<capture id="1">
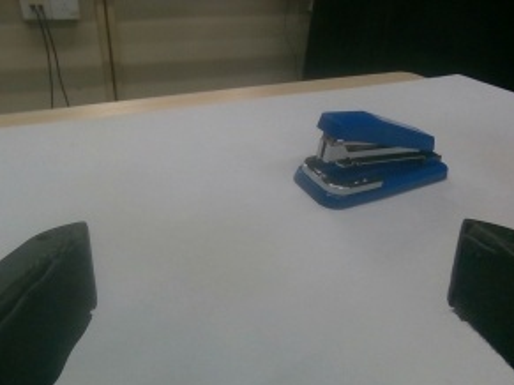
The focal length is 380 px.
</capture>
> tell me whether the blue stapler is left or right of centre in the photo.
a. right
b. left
a. right
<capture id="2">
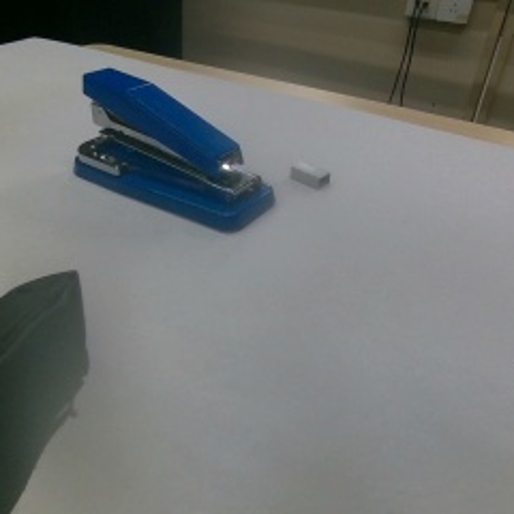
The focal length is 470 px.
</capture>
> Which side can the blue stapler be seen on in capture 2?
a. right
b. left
b. left
